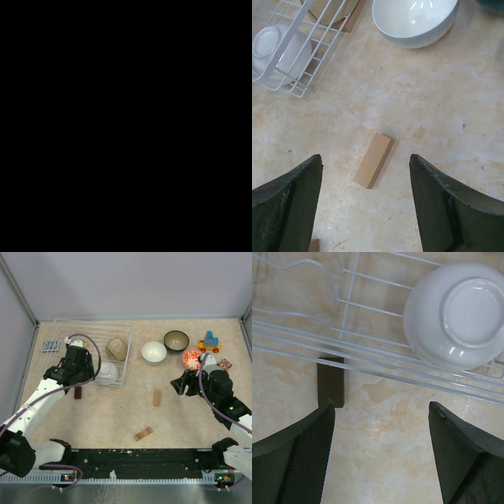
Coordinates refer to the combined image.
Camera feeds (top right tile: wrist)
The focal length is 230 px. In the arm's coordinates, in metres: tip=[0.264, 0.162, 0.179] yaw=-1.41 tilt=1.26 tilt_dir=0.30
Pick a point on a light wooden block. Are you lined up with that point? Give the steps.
Light wooden block: at (373, 159)
Going straight down, the gripper lands at: (418, 185)
Gap right in the picture: about -0.055 m
Gap up in the picture: about 0.035 m
Picture right, in the arm's axes = (cos(yaw), sin(yaw)) = (cos(-1.41), sin(-1.41)) = (0.160, -0.987)
Picture up, in the arm's axes = (-sin(yaw), cos(yaw)) = (0.987, 0.160)
Move = gap right * picture right + gap up * picture up = -0.055 * (0.160, -0.987) + 0.035 * (0.987, 0.160) = (0.026, 0.060) m
Target = tip + move = (0.264, 0.162) + (0.026, 0.060) = (0.290, 0.222) m
Length of the move = sqrt(0.026^2 + 0.060^2) = 0.065 m
Lined up (within 0.02 m)? 0.065 >= 0.02, so no
